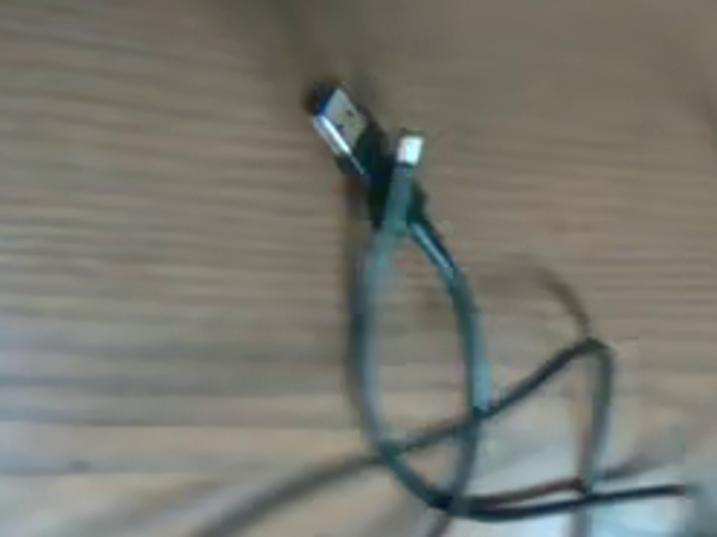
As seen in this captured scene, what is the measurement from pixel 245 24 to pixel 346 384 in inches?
4.00

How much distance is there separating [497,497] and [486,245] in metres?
0.088

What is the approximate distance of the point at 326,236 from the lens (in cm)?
24.7

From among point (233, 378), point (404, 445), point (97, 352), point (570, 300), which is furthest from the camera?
point (570, 300)

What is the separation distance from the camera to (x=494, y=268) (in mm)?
285

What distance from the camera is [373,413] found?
0.271m

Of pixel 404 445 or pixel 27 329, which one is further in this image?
pixel 404 445

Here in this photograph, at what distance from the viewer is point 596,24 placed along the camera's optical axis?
0.286 meters

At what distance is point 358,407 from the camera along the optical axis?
26.7cm

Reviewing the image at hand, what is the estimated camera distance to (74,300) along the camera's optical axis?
0.693ft

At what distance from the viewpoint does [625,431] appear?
34.2 centimetres

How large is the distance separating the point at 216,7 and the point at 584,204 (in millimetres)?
141

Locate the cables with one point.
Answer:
[463, 410]

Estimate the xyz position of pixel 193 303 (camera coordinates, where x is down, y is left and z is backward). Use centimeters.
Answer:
(0.9, 4.1, -22.9)

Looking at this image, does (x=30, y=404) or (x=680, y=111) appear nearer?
(x=30, y=404)

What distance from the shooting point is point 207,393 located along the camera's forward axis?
0.237 meters

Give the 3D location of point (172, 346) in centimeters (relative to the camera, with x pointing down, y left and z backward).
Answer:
(1.9, 4.5, -22.8)

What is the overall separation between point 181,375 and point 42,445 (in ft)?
0.121
